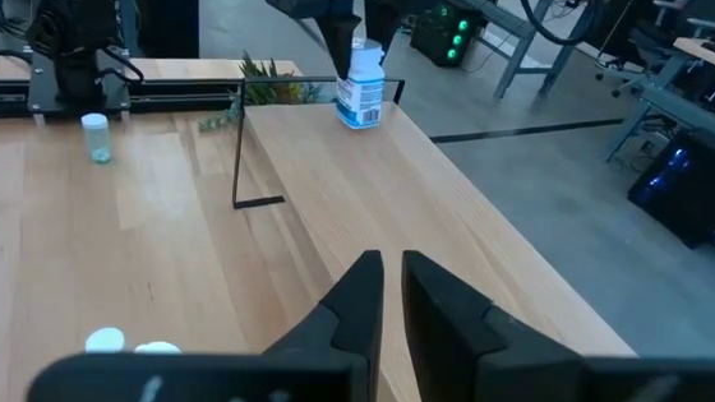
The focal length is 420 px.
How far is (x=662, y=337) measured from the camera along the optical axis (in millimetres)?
1790

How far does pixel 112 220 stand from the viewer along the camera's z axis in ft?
1.551

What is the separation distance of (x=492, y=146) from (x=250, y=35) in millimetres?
2011

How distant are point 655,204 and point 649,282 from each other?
0.761 m

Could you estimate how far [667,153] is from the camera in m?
2.564

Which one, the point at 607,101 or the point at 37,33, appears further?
the point at 607,101

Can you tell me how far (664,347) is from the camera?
1.749m

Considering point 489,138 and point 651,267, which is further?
point 489,138

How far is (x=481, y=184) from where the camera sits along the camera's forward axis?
234.6cm

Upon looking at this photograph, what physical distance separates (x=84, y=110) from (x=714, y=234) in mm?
3043

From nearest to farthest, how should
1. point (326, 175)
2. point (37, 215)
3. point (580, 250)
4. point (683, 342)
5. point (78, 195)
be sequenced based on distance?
point (326, 175), point (37, 215), point (78, 195), point (683, 342), point (580, 250)

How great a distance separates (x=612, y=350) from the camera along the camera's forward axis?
1.005ft

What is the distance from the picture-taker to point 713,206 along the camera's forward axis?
234.5 cm

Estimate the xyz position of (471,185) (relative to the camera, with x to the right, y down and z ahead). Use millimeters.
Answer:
(117, -16, 427)

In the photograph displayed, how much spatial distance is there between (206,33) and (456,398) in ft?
11.205

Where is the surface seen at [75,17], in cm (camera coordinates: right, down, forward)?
(-35.5, -23.2, 50.7)

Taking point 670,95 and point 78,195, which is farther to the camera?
point 670,95

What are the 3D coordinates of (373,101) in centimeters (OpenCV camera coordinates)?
(1.7, -10.5, 43.8)

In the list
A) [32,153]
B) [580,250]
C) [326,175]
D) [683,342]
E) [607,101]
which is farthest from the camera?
[607,101]

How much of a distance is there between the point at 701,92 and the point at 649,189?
69.8cm

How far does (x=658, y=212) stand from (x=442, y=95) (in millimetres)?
1611

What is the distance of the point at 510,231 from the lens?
1.262 feet

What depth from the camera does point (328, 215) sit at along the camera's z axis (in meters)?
0.346
